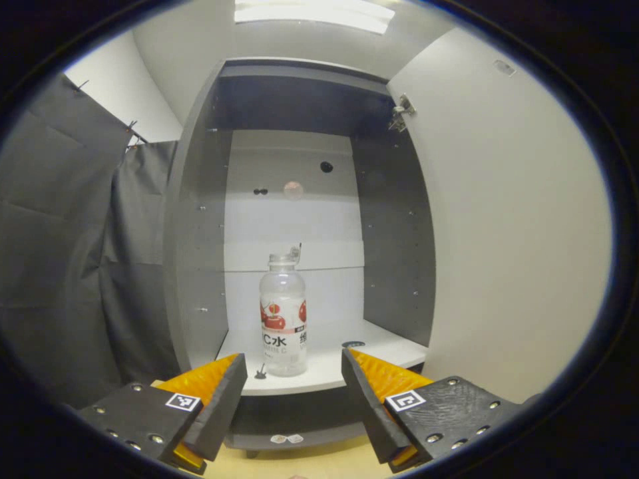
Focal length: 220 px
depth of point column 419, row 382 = 8.3 centimetres
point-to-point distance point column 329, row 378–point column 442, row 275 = 23.2 centimetres
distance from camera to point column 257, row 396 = 19.9 centimetres
